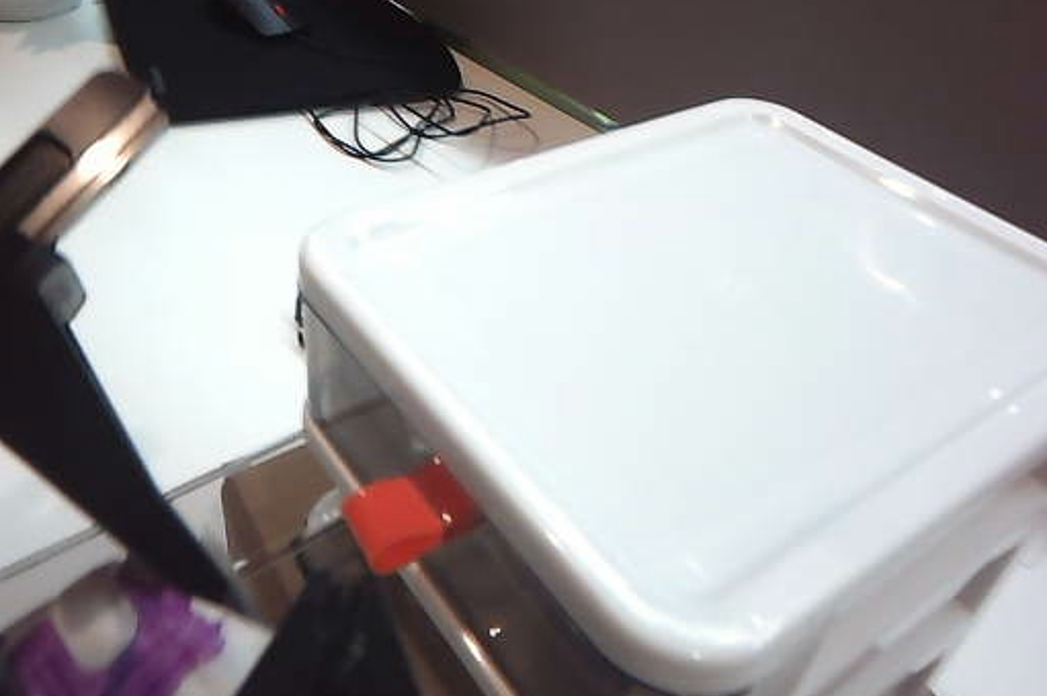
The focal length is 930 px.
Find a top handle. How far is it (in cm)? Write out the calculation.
Location: (408, 514)
Opposite edges: (391, 478), (429, 551)
Span in the image = sqrt((429 - 391)^2 + (551 - 478)^2) = 82 px
True span ≈ 1.7 cm
Distance from the camera = focal length * true span / span in the image = 930 * 1.7 / 82 = 19.3 cm
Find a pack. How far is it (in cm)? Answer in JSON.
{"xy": [119, 651], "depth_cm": 16.1}
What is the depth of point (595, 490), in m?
0.163
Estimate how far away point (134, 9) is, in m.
0.890
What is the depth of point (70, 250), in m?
0.616
